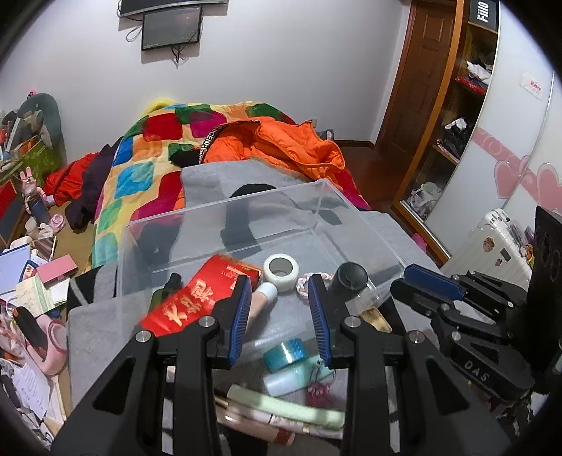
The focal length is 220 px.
Behind the red packet @ <197, 298>, at a greater camera distance, sits the spot at pixel <429, 210>, by 108.5 centimeters.
From the viewpoint of this photo, the white tape roll @ <280, 268> is 23.9 centimeters away.
From the camera's viewpoint, the farther of the beige bottle @ <262, 296> and the blue glitter tape roll @ <285, 354> is the beige bottle.
The green bottle @ <160, 298> lies at roughly 17.2 centimeters from the camera.
